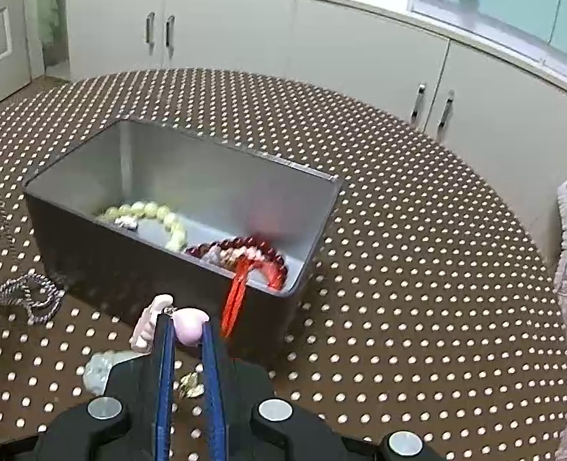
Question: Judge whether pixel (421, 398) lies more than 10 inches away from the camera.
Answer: No

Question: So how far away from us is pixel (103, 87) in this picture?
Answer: About 16.7 inches.

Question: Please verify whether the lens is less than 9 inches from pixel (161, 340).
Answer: Yes

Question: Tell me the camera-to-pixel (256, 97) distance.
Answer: 17.8 inches.

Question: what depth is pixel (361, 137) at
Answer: Pixel (361, 137) sits about 16.6 inches away.

